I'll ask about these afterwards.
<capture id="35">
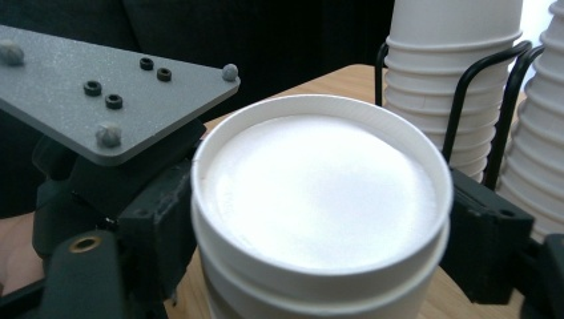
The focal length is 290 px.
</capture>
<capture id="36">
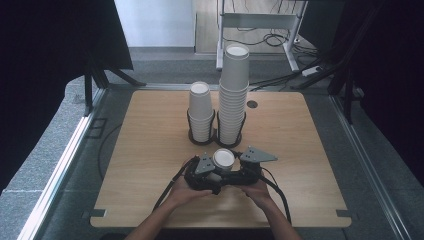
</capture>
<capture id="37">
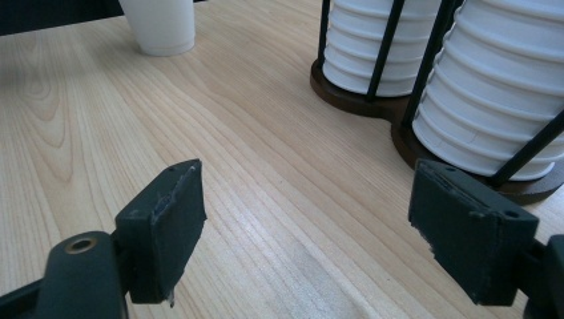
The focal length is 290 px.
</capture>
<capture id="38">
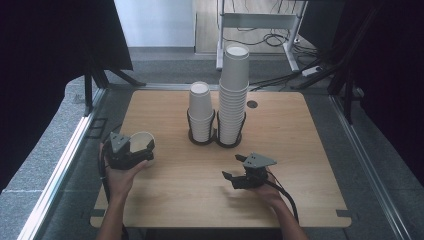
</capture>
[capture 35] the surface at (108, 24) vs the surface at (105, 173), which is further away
The surface at (108, 24)
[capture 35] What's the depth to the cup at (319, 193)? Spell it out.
Seven centimetres
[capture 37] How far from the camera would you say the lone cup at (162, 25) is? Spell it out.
Twenty-eight centimetres
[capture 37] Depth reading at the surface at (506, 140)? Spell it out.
Fifteen centimetres
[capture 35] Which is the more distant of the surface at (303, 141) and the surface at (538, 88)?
The surface at (538, 88)
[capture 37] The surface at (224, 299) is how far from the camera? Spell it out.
Thirteen centimetres
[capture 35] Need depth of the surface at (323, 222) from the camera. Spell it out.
Six centimetres
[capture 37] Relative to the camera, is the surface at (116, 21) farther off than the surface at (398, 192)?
Yes
